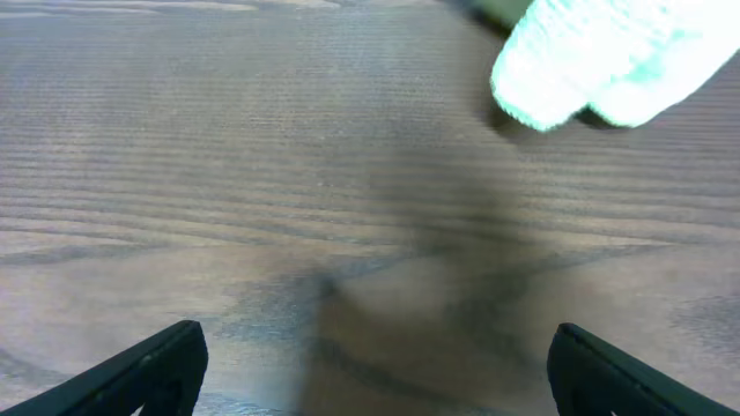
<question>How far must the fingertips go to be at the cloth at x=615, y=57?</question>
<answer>The separation between the fingertips and the cloth at x=615, y=57 measures 0.14 metres.</answer>
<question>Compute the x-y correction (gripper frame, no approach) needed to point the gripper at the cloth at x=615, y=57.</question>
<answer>The sideways and vertical offset from the gripper's axis to the cloth at x=615, y=57 is 0.09 metres to the right and 0.06 metres up.</answer>
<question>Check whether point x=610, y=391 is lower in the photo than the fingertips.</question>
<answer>Yes.</answer>
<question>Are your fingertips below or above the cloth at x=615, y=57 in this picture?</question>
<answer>In the picture, the fingertips are below the cloth at x=615, y=57.</answer>
